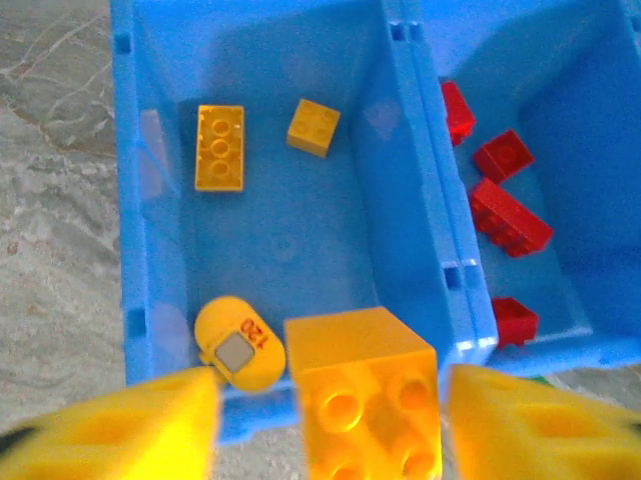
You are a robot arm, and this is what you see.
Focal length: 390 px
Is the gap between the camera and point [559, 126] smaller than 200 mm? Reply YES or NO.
NO
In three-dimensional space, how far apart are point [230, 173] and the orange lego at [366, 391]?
approx 217 mm
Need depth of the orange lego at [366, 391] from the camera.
Its depth is about 88 mm.
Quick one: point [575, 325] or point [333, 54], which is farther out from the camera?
It's point [575, 325].
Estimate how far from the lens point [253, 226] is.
Roughly 288 mm.
